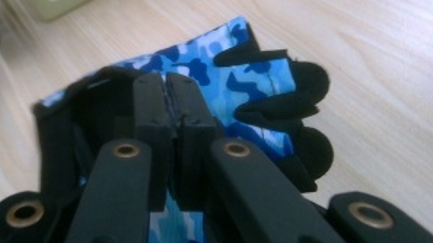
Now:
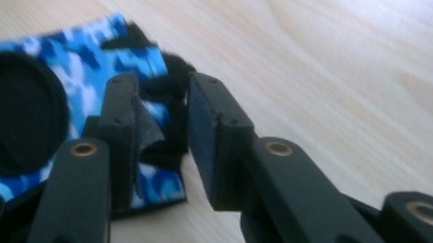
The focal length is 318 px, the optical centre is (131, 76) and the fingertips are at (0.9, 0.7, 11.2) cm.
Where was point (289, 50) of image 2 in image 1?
[385, 100]
